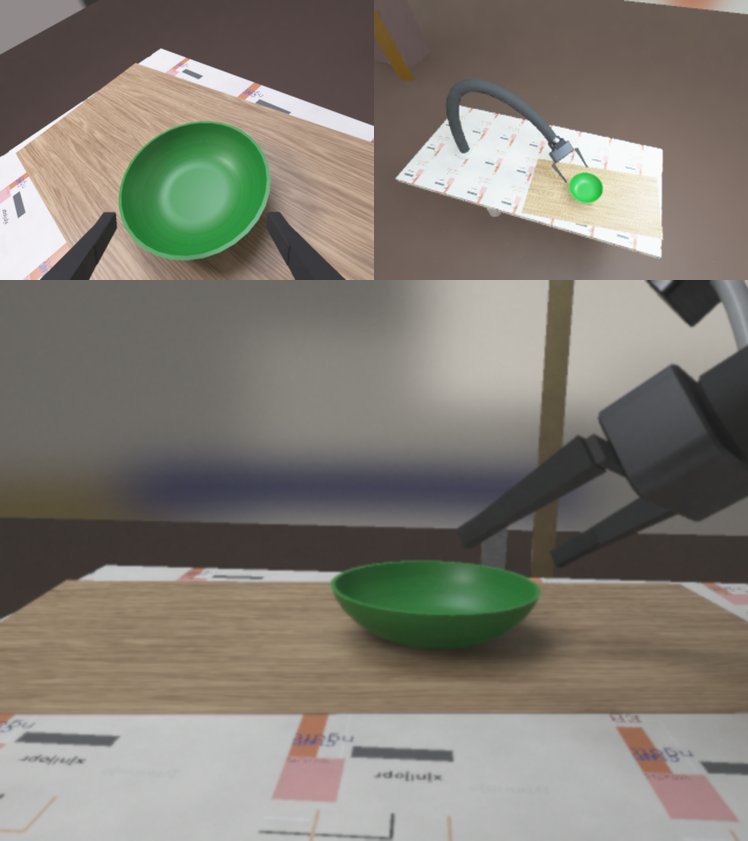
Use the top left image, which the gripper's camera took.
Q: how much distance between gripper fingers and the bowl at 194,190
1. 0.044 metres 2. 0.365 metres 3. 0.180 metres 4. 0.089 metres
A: 4
